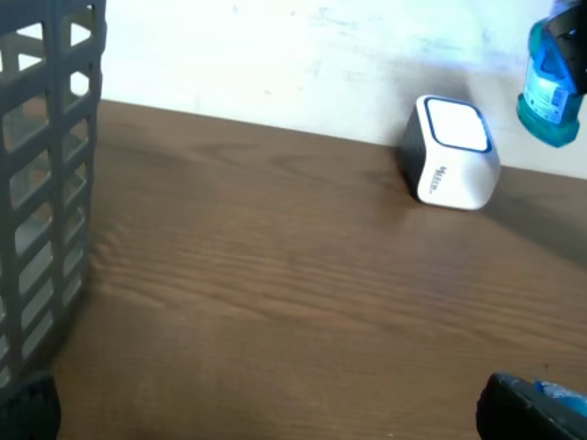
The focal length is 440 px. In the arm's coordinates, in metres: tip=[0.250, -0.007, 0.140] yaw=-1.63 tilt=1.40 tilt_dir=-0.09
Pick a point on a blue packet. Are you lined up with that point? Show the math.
Blue packet: pixel (548, 87)
Going straight down, the gripper lands: below the image
Gap right in the image ≈ 0.238 m
Gap up in the image ≈ 0.323 m
Image right, in the arm's axes = (cos(yaw), sin(yaw)) = (cos(-1.63), sin(-1.63)) = (-0.059, -0.998)
Image up, in the arm's axes = (-sin(yaw), cos(yaw)) = (0.998, -0.059)
Move = gap right × image right + gap up × image up = 0.238 × (-0.059, -0.998) + 0.323 × (0.998, -0.059) = (0.308, -0.257) m
New position = tip + move = (0.250, -0.007) + (0.308, -0.257) = (0.558, -0.264) m
Length of the move = √(0.308² + (-0.257)²) = 0.401 m
Lined up (within 0.02 m)? 0.401 ≥ 0.02, so no
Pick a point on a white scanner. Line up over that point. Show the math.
White scanner: pixel (452, 153)
Going straight down, the gripper lands: below the image
Gap right in the image ≈ 0.212 m
Gap up in the image ≈ 0.376 m
Image right, in the arm's axes = (cos(yaw), sin(yaw)) = (cos(-1.63), sin(-1.63)) = (-0.059, -0.998)
Image up, in the arm's axes = (-sin(yaw), cos(yaw)) = (0.998, -0.059)
Move = gap right × image right + gap up × image up = 0.212 × (-0.059, -0.998) + 0.376 × (0.998, -0.059) = (0.363, -0.234) m
New position = tip + move = (0.250, -0.007) + (0.363, -0.234) = (0.613, -0.241) m
Length of the move = √(0.363² + (-0.234)²) = 0.432 m
Lined up before moving (within 0.02 m)? 0.432 ≥ 0.02, so no
